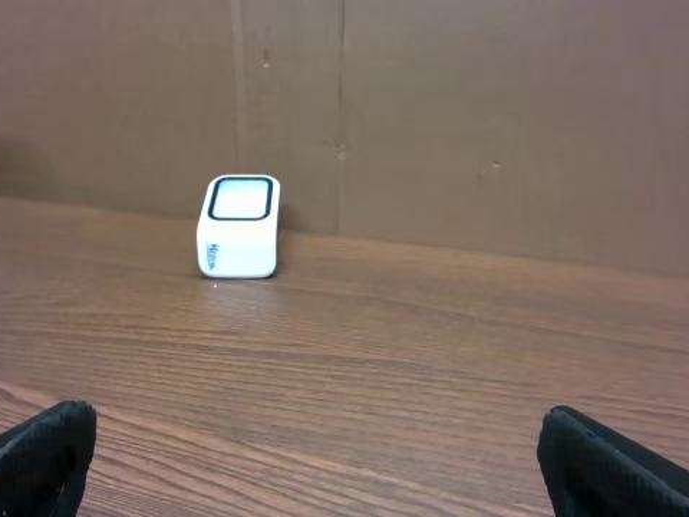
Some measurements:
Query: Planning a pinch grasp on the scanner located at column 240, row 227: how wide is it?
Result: around 91 mm
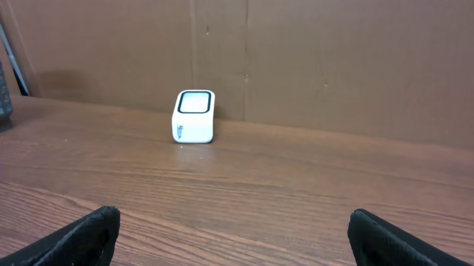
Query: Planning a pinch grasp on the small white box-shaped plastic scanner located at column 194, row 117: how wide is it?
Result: around 92 mm
